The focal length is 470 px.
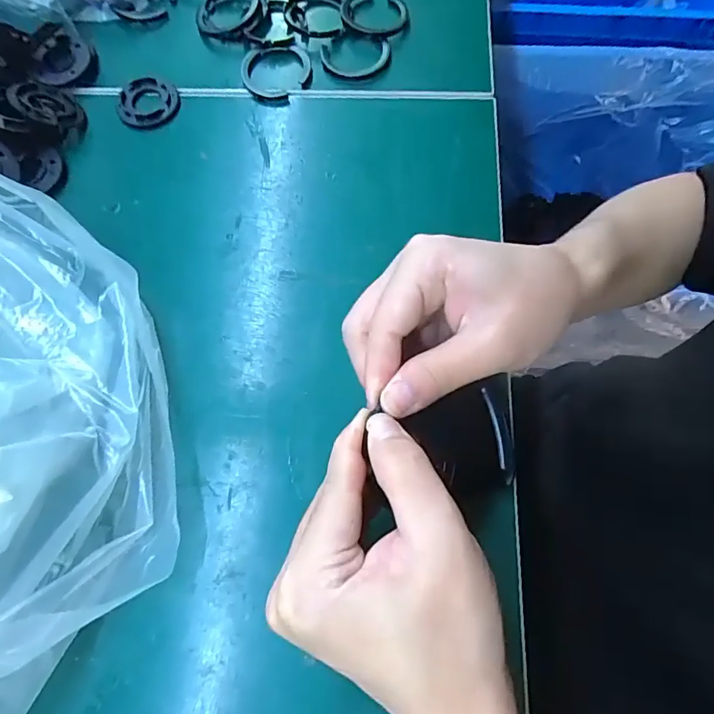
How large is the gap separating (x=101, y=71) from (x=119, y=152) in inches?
3.01

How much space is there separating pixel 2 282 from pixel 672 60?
2.983 ft

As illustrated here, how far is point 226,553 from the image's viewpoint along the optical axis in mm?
245

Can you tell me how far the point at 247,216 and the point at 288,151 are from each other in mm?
56

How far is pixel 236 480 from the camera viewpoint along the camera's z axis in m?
0.256

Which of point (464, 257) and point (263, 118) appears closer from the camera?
point (464, 257)

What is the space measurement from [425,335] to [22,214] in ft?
0.764

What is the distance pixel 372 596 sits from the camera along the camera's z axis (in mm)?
153

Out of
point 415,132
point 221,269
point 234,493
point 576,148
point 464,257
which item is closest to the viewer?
point 464,257

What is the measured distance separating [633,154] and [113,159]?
79.8 centimetres

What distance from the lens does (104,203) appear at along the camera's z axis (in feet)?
1.013

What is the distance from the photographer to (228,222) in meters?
0.305

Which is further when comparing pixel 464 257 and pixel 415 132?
pixel 415 132

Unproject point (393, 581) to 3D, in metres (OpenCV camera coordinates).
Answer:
(0.012, 0.075, 0.157)

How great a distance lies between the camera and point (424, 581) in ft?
0.499

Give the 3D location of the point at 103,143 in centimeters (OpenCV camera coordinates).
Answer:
(-17.9, -15.1, 32.9)

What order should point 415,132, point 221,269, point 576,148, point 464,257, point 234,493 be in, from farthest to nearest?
point 576,148, point 415,132, point 221,269, point 234,493, point 464,257

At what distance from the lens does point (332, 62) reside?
34.2cm

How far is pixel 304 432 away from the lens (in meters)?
0.263

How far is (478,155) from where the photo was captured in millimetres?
319

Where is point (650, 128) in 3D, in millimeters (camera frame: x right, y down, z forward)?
(489, -382, 779)

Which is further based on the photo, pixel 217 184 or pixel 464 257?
pixel 217 184

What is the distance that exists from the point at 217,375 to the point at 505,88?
2.356 feet
